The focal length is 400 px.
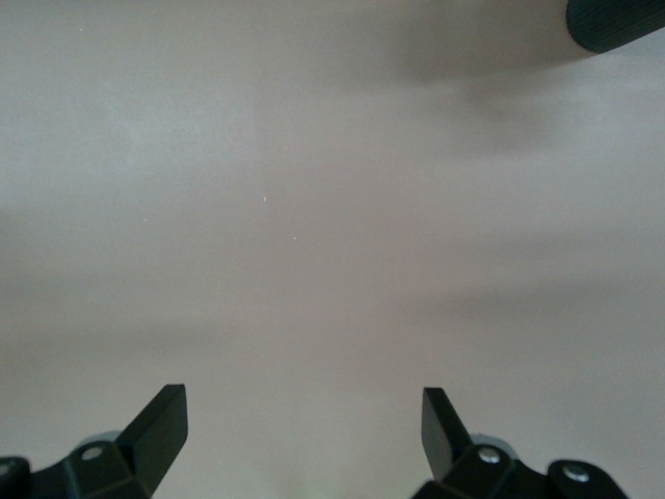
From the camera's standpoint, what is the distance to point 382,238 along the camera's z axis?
56.2 cm

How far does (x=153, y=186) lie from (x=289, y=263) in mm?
217

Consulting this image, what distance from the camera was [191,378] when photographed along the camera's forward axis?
0.616 meters

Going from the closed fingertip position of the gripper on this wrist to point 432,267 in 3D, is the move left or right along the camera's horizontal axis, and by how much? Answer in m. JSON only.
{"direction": "right", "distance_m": 0.149}

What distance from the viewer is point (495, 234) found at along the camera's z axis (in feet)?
1.826

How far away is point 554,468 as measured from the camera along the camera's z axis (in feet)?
0.321

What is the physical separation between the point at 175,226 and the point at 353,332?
29.8cm

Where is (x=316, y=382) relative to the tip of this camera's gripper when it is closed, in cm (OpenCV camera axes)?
(-1.8, 13.9, 44.7)

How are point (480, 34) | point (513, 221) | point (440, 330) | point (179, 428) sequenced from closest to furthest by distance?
point (179, 428) → point (480, 34) → point (513, 221) → point (440, 330)

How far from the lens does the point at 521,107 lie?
1.709ft

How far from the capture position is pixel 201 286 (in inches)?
23.01

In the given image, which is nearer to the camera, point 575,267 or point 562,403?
point 575,267

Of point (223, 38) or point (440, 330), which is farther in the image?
point (440, 330)

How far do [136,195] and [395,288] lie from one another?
387mm

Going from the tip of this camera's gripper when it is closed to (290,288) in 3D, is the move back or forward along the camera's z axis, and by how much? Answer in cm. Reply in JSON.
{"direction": "forward", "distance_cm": 41.7}

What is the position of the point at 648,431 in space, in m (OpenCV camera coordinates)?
(0.482, 0.277, 0.612)

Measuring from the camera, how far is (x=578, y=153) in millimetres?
531

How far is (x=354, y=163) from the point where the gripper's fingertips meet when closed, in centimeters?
41.9

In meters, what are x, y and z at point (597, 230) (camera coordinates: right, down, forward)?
(0.363, -0.029, 0.551)

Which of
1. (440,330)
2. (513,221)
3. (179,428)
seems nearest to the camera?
(179,428)

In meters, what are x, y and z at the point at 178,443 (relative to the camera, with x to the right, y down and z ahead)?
(-0.056, 0.068, 0.141)

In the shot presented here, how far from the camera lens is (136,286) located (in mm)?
587

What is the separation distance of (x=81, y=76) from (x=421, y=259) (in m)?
0.520

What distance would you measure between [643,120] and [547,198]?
0.153 metres

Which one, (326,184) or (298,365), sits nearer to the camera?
(326,184)

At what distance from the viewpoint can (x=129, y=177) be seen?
1.819ft

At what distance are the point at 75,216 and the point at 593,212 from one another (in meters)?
0.725
